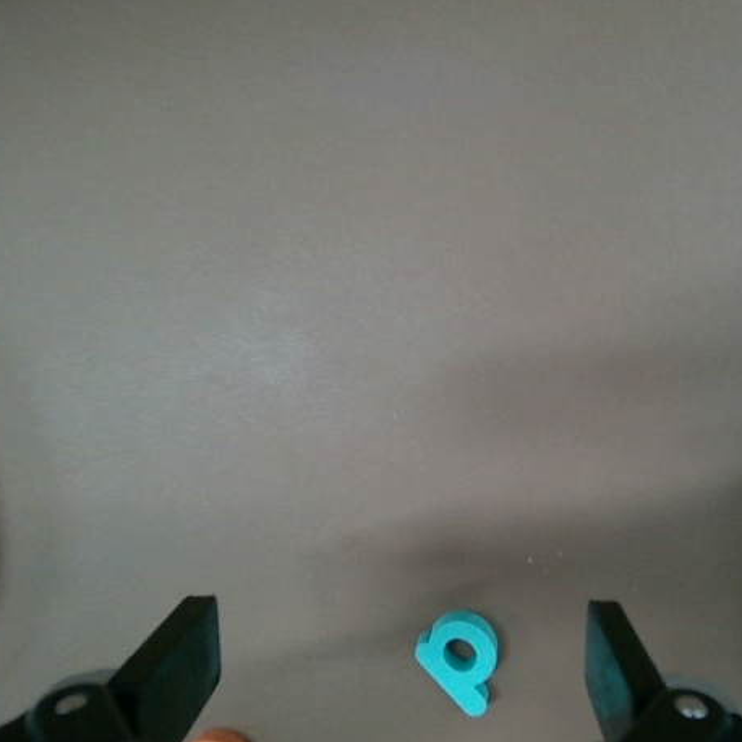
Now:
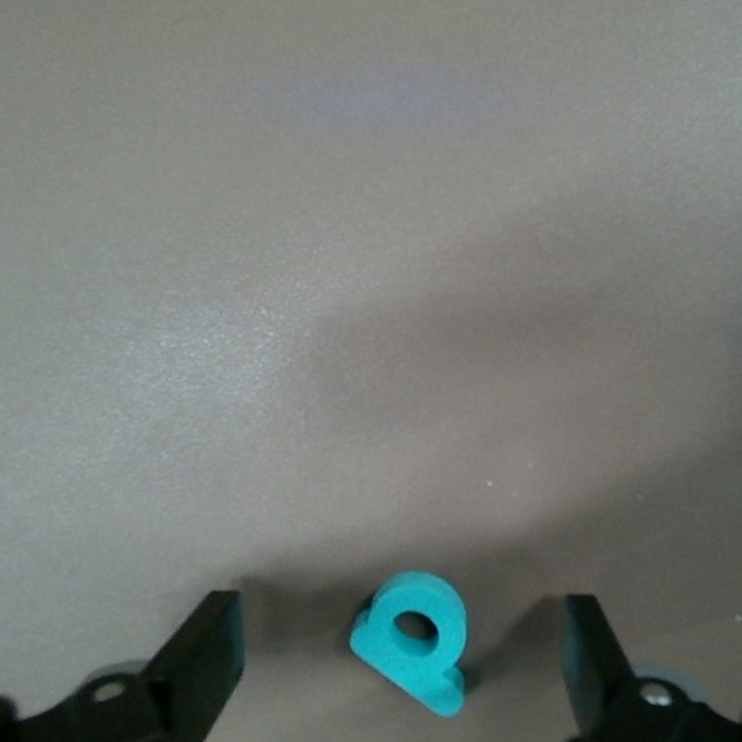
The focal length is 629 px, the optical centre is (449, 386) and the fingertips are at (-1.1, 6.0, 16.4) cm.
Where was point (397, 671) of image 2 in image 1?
[444, 678]
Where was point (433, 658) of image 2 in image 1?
[470, 673]
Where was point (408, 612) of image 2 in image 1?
[457, 639]
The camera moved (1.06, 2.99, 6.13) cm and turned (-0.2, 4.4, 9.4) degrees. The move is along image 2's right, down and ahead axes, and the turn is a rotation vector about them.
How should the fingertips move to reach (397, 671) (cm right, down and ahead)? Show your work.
Same point in image 1: (444, 678)
Lens distortion: small
Without the rotation = (444, 678) rotated by (0.2, -4.4, -9.4) degrees = (443, 676)
Shift in x = 443 - 397 = 46 px
Pixels from centre = 443 - 449 = -6 px
Depth = (focal length * move right - pixels from centre * move ahead) / shift = (629 * 1.06 - (-6) * 6.13) / 46 = (666.74 - (-36.78)) / 46 = 703.52 / 46 = 15.3 cm
Right of the camera = (x - centre x) * depth / focal length = (397 - 449) * 15.3 / 629 = -1.3 cm
Down from the camera = (y - centre y) * depth / focal length = (671 - 386) * 15.3 / 629 = 6.9 cm
From the fingertips = (right, down, depth) - fingertips = (-1.3, 6.9, 15.3) - (-1.1, 6.0, 16.4) = (-0.2, 0.9, -1.1) cm
Between the fingers? yes
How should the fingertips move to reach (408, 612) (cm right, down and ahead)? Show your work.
Same point in image 1: (457, 639)
Lens distortion: small
Without the rotation = (457, 639) rotated by (0.2, -4.4, -9.4) degrees = (450, 636)
Shift in x = 450 - 408 = 42 px
Pixels from centre = 450 - 449 = 1 px
Depth = (focal length * move right - pixels from centre * move ahead) / shift = (629 * 1.06 - 1 * 6.13) / 42 = (666.74 - 6.13) / 42 = 660.61 / 42 = 15.7 cm
Right of the camera = (x - centre x) * depth / focal length = (408 - 449) * 15.7 / 629 = -1.0 cm
Down from the camera = (y - centre y) * depth / focal length = (612 - 386) * 15.7 / 629 = 5.6 cm
From the fingertips = (right, down, depth) - fingertips = (-1.0, 5.6, 15.7) - (-1.1, 6.0, 16.4) = (0.1, -0.4, -0.7) cm
Between the fingers? yes
